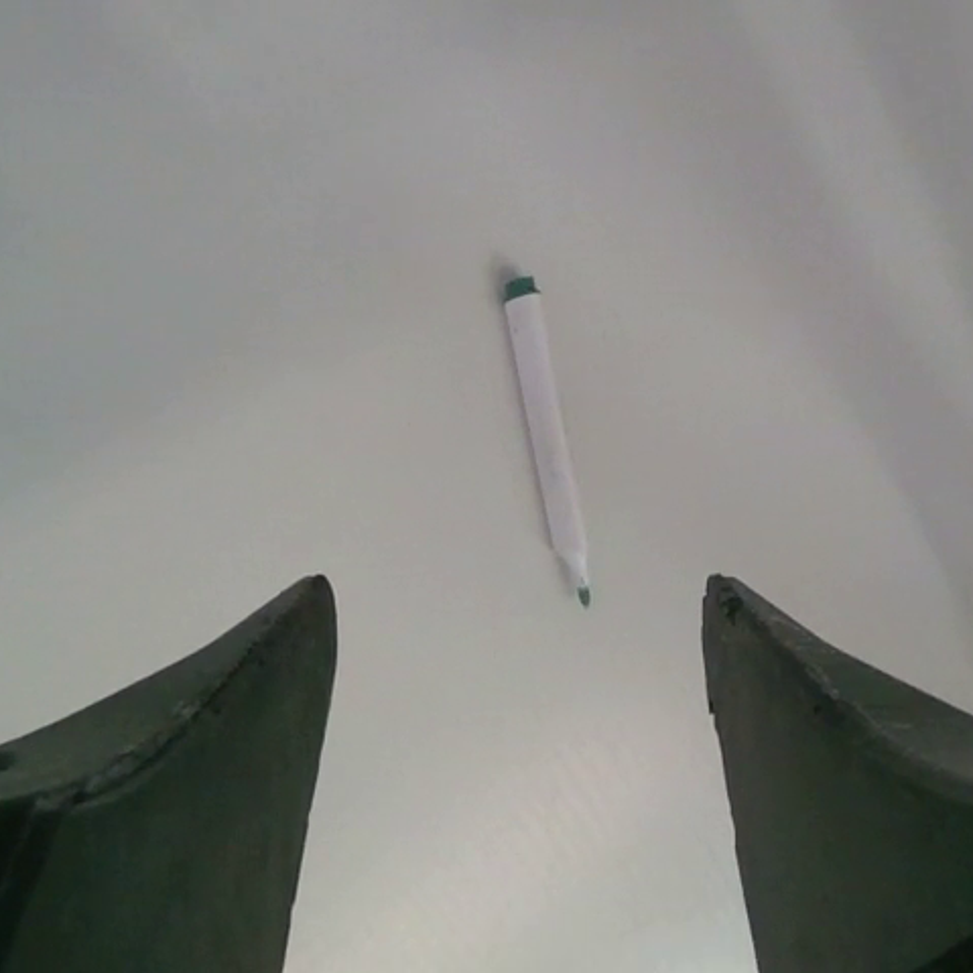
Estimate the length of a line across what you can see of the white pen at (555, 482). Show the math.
True size ≈ 10.9 cm
Edge pixels: (516, 274), (577, 596)
Size in pixels = √((577 - 516)² + (596 - 274)²) = 328 px
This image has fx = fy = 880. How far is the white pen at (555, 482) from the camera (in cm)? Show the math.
Distance = focal length · true size / size in pixels = 880 · 10.9 / 328 = 29.2 cm
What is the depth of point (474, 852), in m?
0.271
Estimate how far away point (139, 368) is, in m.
0.243
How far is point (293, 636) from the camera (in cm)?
12.0
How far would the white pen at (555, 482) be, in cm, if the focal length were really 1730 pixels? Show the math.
Distance = focal length · true size / size in pixels = 1730 · 10.9 / 328 = 57.5 cm
